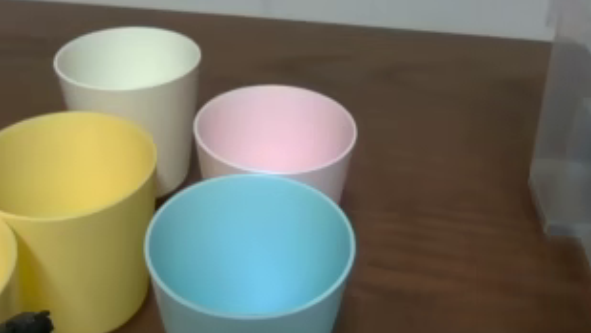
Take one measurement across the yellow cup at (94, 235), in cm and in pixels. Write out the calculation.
Actual size ≈ 10.1 cm
Opposite edges: (35, 117), (133, 313)
Size in pixels = √((133 − 35)² + (313 − 117)²) = 219 px
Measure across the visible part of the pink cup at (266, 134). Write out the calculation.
Actual size ≈ 7.6 cm
Opposite edges: (196, 122), (350, 150)
Size in pixels = √((350 − 196)² + (150 − 122)²) = 157 px
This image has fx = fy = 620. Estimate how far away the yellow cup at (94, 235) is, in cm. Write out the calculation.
Distance from the camera = focal length × actual size ÷ size in pixels = 620 × 10.1 ÷ 219 = 28.6 cm
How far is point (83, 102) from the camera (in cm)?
31.5
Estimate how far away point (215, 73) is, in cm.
50.9
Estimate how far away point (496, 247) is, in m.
0.361
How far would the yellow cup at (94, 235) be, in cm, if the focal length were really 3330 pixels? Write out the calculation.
Distance from the camera = focal length × actual size ÷ size in pixels = 3330 × 10.1 ÷ 219 = 153.6 cm
